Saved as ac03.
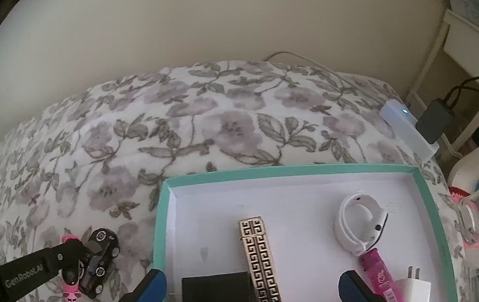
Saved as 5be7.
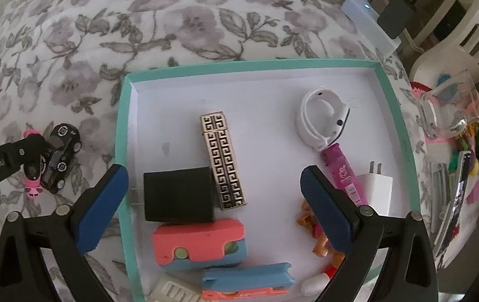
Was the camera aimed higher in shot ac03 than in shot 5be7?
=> yes
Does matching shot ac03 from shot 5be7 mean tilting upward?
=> yes
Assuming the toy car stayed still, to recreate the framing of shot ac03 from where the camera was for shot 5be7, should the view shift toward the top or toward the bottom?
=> toward the top
